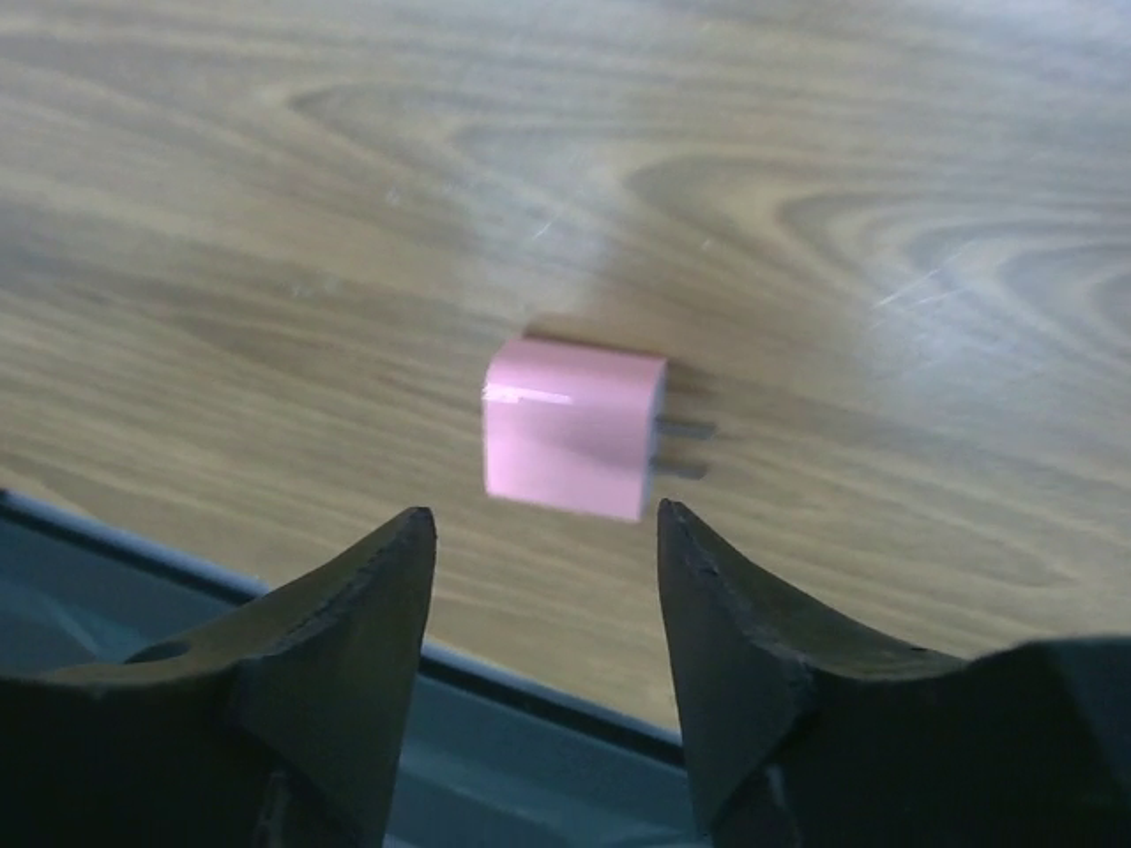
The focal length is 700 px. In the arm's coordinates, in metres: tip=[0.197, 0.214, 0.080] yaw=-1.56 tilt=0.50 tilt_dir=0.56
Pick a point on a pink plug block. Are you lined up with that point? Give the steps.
Pink plug block: at (571, 410)
Going straight down, the gripper lands at: (581, 454)
Offset right in the picture ≈ -0.002 m
Offset up in the picture ≈ 0.012 m
Picture right, in the arm's axes = (cos(yaw), sin(yaw)) = (cos(-1.56), sin(-1.56)) = (0.011, -1.000)
Picture up, in the arm's axes = (-sin(yaw), cos(yaw)) = (1.000, 0.011)
Move = offset right × picture right + offset up × picture up = -0.002 × (0.011, -1.000) + 0.012 × (1.000, 0.011) = (0.012, 0.002) m
Target = tip + move = (0.197, 0.214) + (0.012, 0.002) = (0.209, 0.216) m
Distance to move = √(0.012² + 0.002²) = 0.012 m
Lined up (within 0.02 m)? 0.012 < 0.02, so yes
